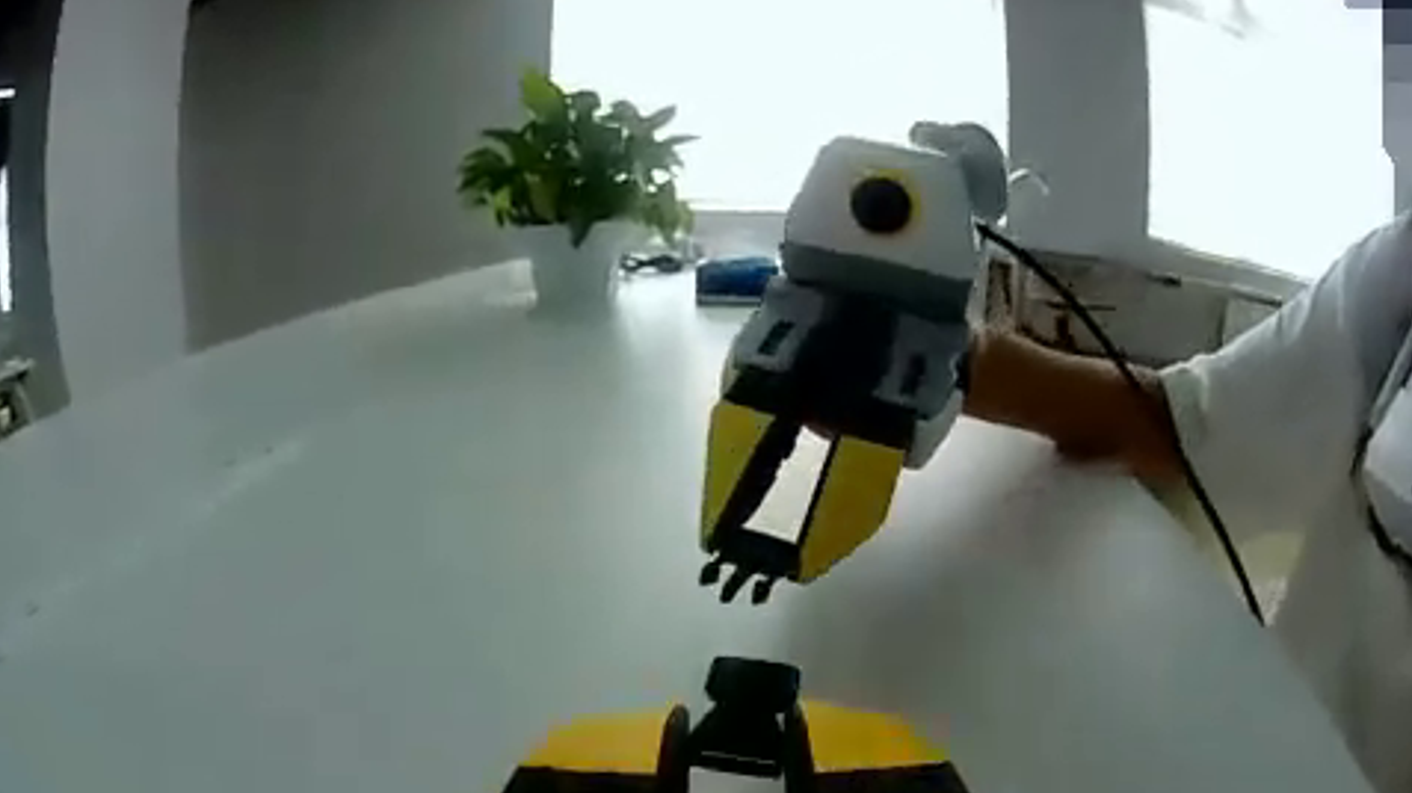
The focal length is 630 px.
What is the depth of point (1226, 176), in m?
1.780
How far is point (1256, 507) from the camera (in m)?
0.270
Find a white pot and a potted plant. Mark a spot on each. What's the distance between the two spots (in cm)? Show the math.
White pot: at (575, 279), depth: about 92.1 cm
Potted plant: at (575, 176), depth: about 86.0 cm
Offset in the image plane: about 14.6 cm
Depth offset = 92.1 - 86.0 = 6.1 cm
Distance = sqrt(offset in the image plane^2 + depth offset^2) = sqrt(14.6^2 + 6.1^2) = 15.8 cm
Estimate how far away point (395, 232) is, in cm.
245.7
